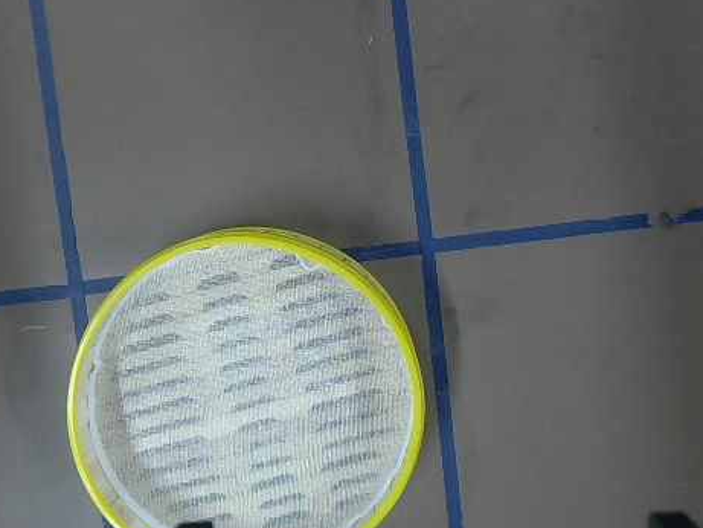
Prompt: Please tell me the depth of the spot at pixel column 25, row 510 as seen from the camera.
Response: Estimated at 20.1 inches.

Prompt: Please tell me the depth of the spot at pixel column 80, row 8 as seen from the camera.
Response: Estimated at 19.0 inches.

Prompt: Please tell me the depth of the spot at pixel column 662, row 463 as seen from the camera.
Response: Estimated at 19.4 inches.

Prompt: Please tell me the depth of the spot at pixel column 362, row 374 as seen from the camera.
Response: Estimated at 18.3 inches.

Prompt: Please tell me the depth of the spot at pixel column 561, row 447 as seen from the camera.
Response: Estimated at 19.4 inches.

